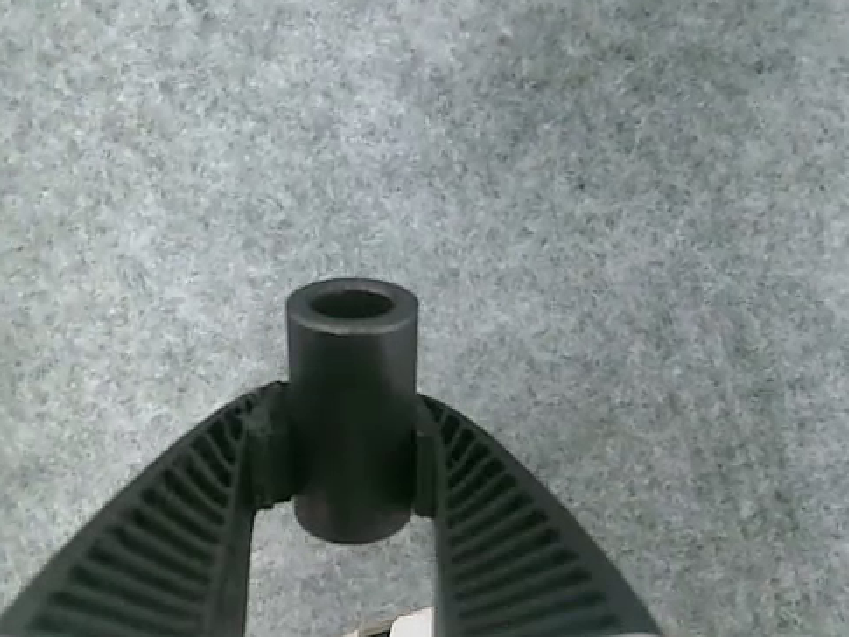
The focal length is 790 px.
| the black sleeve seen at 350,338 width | 0.020 meters |
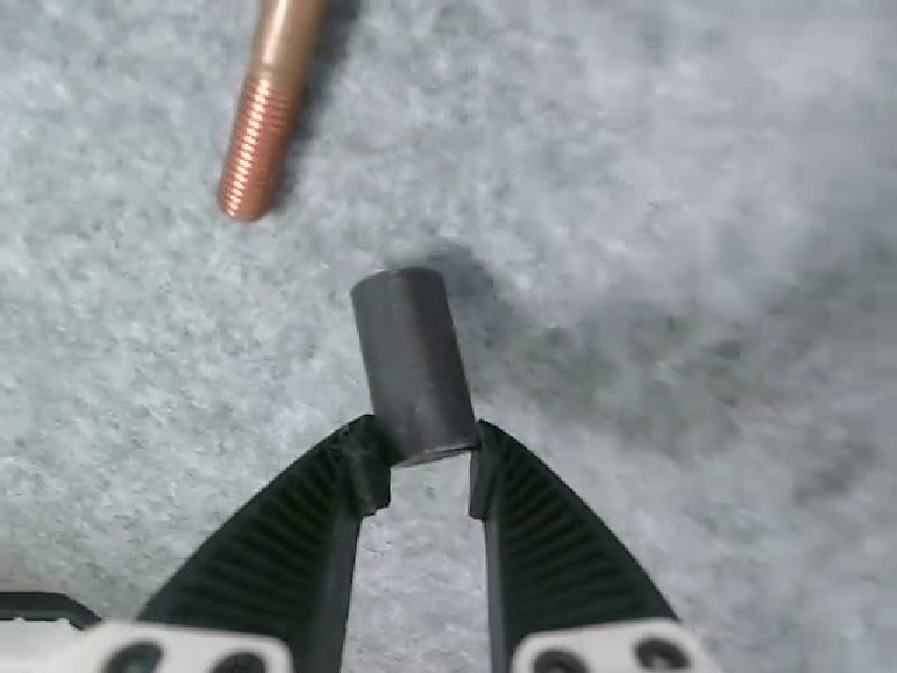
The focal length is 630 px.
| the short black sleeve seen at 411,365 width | 0.018 meters |
